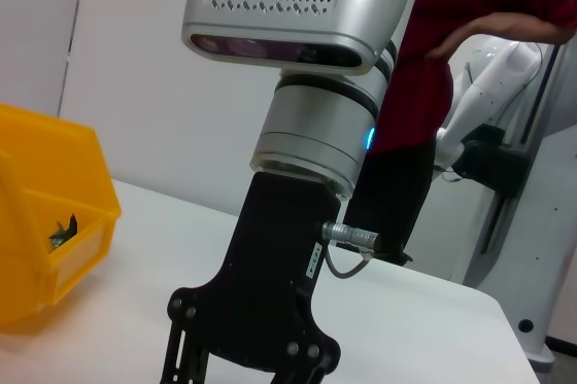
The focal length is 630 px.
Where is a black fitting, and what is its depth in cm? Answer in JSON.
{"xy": [512, 156], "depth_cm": 184.9}
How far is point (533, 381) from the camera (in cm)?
53.8
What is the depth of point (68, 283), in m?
0.423
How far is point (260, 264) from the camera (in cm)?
28.1
